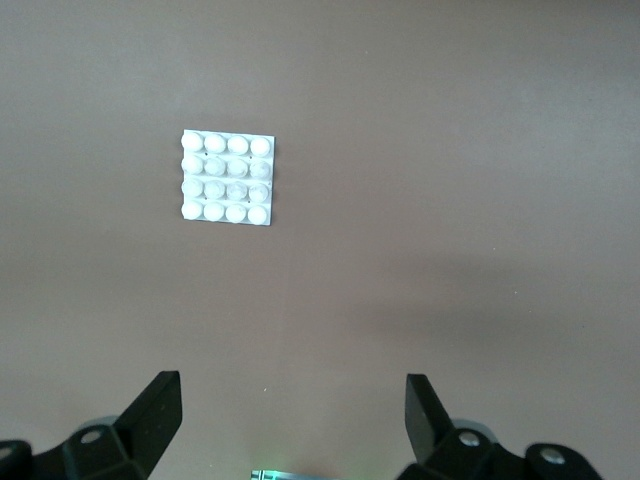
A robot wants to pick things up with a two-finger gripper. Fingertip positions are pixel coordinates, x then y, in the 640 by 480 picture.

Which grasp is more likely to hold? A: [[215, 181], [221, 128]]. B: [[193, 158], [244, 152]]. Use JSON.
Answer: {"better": "A", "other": "too_narrow"}

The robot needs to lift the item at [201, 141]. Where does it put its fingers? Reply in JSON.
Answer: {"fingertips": [[220, 183], [222, 126]]}

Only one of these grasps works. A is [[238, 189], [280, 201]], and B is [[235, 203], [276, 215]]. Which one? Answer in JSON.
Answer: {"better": "A", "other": "misses"}

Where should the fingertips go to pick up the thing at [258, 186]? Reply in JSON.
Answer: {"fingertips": [[242, 199], [277, 184]]}

